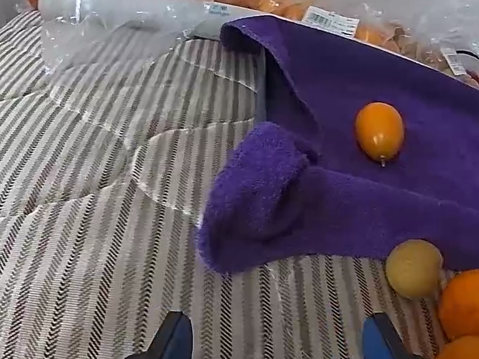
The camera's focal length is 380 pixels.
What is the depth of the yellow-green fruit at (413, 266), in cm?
16.7
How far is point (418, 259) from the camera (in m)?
0.161
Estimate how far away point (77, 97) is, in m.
0.209
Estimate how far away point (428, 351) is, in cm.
15.5
